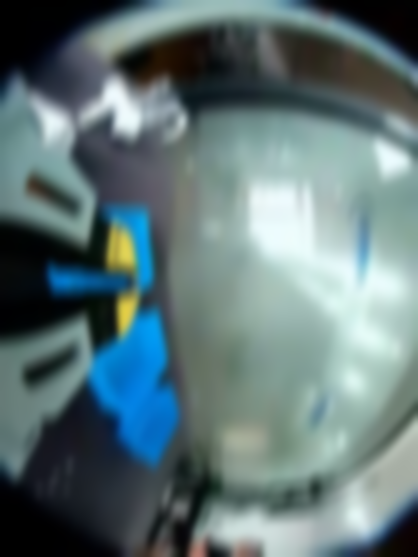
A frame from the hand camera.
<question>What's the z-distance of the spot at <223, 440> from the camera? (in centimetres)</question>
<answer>65</answer>
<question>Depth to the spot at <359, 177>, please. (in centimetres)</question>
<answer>33</answer>
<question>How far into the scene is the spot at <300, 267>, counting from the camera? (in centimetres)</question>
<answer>42</answer>
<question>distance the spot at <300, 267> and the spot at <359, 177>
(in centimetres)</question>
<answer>32</answer>
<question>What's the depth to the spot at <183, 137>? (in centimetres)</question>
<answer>40</answer>
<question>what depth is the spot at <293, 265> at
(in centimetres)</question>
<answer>43</answer>
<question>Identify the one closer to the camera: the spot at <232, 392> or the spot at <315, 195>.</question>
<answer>spot at <315, 195></answer>
